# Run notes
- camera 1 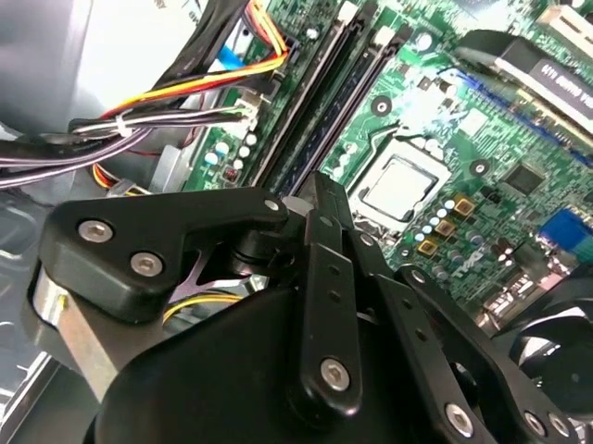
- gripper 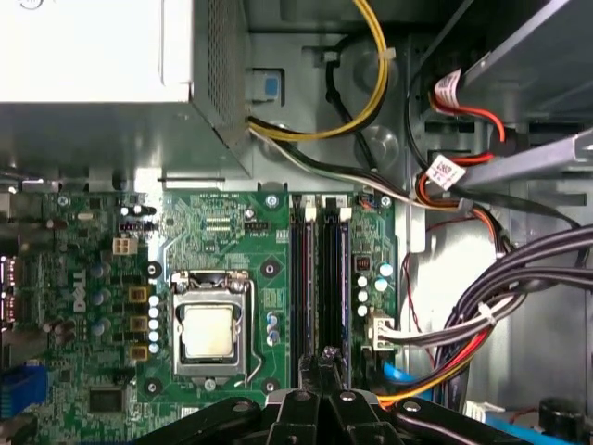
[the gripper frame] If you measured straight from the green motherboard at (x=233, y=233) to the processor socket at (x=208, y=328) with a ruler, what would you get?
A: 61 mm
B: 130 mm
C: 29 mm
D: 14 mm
A
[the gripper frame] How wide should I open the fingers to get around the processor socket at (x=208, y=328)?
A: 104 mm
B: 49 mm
B
